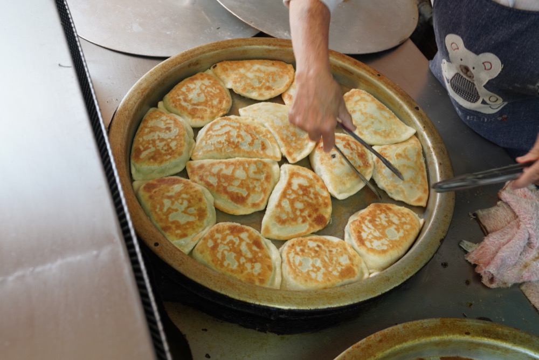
A straight line from the golden brown pancake at (236, 182) to the spot at pixel (502, 73) would be 44.3 cm long.
A straight line from the large round griddle pan at (340, 210) to the spot at pixel (373, 218) would be 5.7 cm long.
The straight-line distance between the spot at pixel (236, 247) and the spot at pixel (167, 92) is 30.8 cm.
